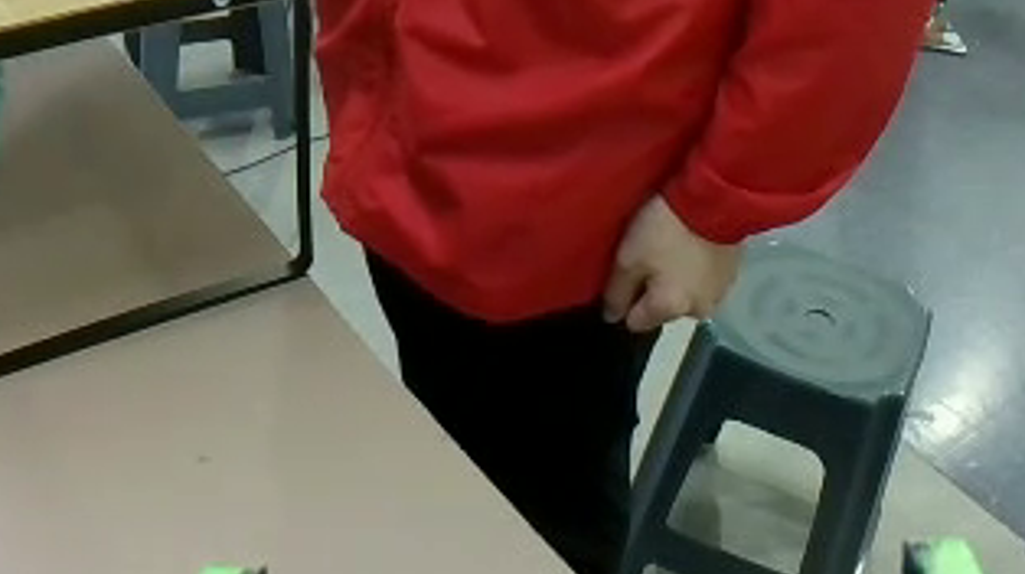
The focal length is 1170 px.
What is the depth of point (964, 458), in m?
1.760
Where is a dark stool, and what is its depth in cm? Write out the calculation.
Location: (811, 360)
Edge pixels: (665, 407), (883, 486)
Size in pixels = sqrt((883 - 665)**2 + (486 - 407)**2) = 232 px
Real size ~ 26.8 cm
Distance = focal length * real size / size in pixels = 1170 * 26.8 / 232 = 135.2 cm
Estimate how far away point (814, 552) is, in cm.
132.1
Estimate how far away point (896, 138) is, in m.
2.594
